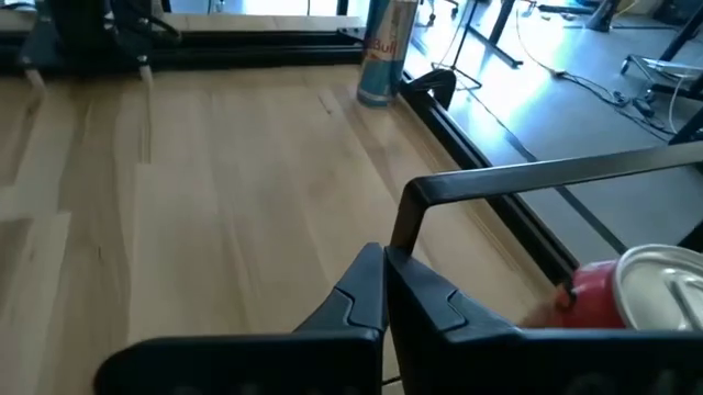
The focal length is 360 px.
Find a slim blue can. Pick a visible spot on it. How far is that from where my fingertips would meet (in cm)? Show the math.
Where the fingertips would meet: pixel (392, 259), depth ≈ 10.9 cm
Slim blue can: pixel (383, 49), depth ≈ 40.5 cm
Ahead = object depth - fingertip depth = 40.5 - 10.9 = 29.6 cm
Right of the fingertips ≈ 1.9 cm
Down from the fingertips ≈ -18.8 cm
Total distance = √(ahead² + right² + down²) = √(29.6² + 1.9² + (-18.8)²) = 35.1 cm
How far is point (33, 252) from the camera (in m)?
0.246
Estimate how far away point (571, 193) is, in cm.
175.2
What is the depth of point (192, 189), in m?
0.308
